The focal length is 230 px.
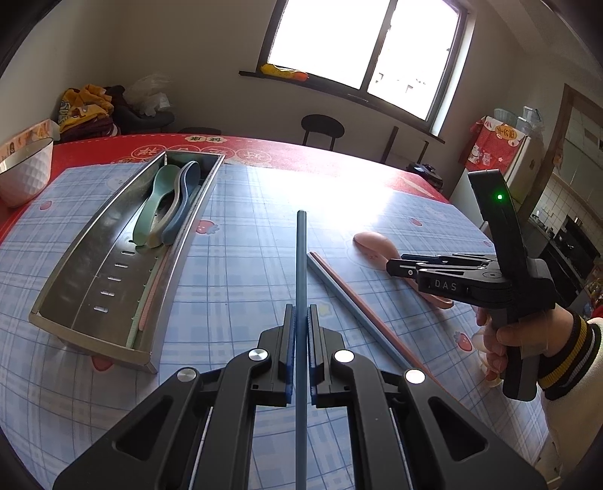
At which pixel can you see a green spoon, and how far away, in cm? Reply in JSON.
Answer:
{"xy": [155, 204], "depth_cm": 20.3}

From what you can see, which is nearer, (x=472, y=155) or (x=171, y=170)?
(x=171, y=170)

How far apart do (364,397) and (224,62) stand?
1325 mm

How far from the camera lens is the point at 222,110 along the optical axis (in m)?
1.009

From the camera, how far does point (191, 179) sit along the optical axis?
10.07 inches

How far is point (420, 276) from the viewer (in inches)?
6.74

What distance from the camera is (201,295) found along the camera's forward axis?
166 millimetres

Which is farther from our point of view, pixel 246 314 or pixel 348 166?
pixel 348 166

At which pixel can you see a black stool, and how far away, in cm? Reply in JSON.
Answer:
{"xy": [322, 128], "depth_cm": 115.3}

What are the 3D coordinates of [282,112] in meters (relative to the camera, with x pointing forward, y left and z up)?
(1.112, 0.094, 0.757)

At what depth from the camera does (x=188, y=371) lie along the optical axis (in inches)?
2.54

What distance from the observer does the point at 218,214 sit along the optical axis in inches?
9.87

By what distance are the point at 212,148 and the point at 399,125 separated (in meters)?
1.403

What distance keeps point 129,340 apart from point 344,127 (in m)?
1.454

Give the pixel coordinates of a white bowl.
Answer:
[23,170]

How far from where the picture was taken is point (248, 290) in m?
0.184

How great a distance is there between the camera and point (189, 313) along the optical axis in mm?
151

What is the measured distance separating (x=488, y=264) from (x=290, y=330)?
0.603 feet

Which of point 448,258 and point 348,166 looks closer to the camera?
point 448,258

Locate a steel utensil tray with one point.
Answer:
[94,271]

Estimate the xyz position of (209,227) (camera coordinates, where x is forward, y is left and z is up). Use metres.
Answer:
(0.230, 0.095, 0.025)

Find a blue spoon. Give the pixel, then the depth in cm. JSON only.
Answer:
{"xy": [183, 204], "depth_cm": 21.1}

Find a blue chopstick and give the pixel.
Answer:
(300, 260)
